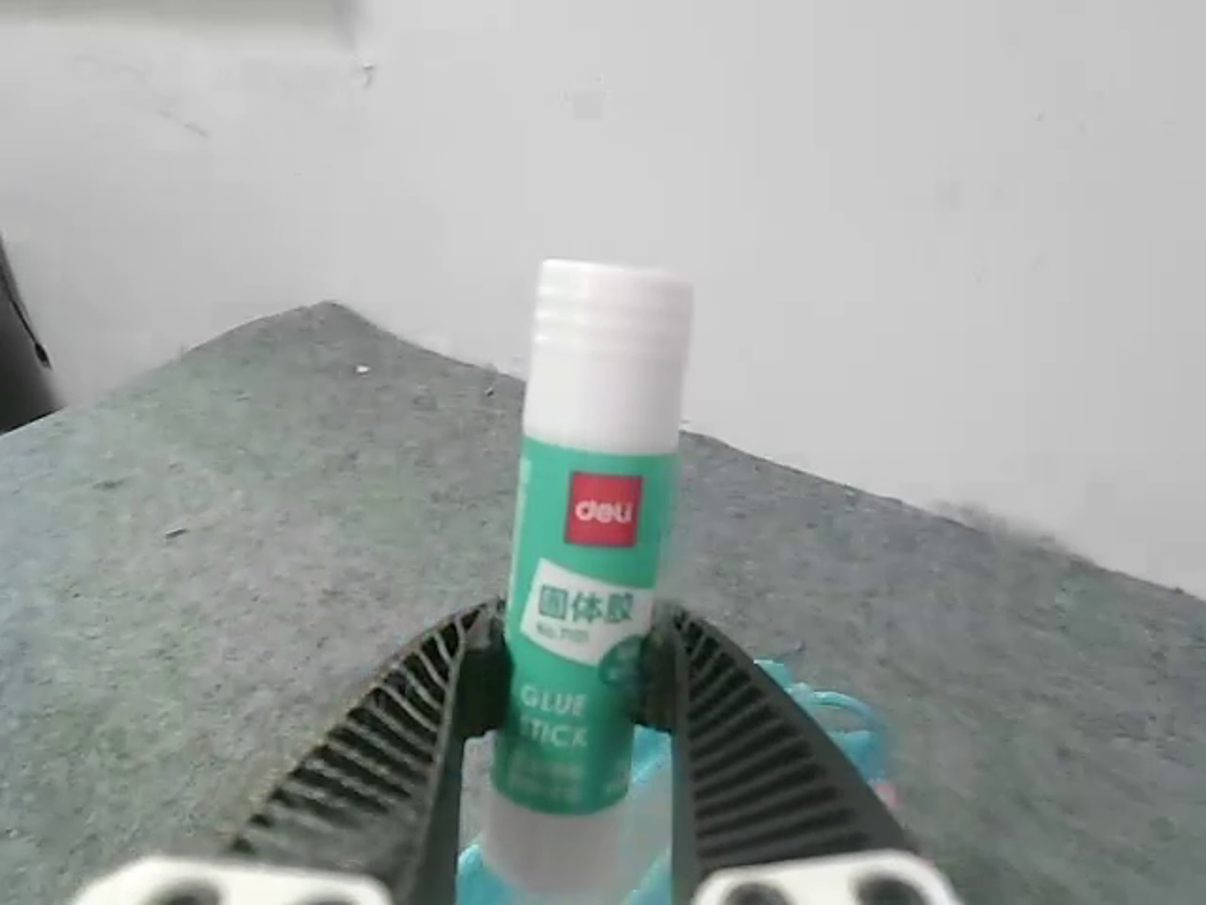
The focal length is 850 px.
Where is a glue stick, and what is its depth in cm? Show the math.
Pixel: (613, 325)
Opposite edges: (512, 574), (654, 587)
Size in pixels = √((654 − 512)² + (587 − 574)²) = 143 px
Real size ≈ 2.1 cm
Distance = focal length × real size ÷ size in pixels = 850 × 2.1 ÷ 143 = 12.5 cm
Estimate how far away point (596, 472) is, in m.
0.116
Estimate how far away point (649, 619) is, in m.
0.127
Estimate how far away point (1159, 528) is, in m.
0.465
